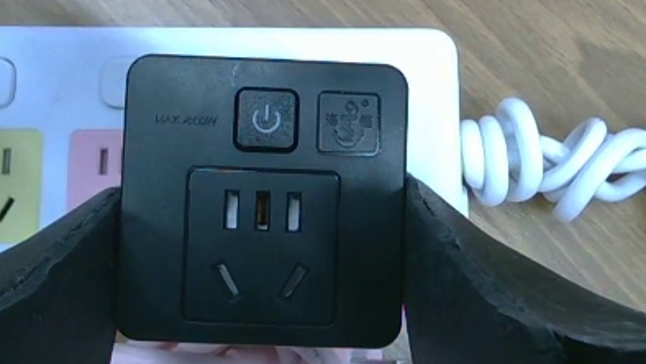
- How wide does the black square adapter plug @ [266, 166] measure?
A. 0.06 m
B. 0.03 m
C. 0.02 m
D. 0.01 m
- A
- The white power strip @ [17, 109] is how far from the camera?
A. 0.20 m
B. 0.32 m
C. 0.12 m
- A
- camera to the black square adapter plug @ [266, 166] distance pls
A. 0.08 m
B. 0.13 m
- B
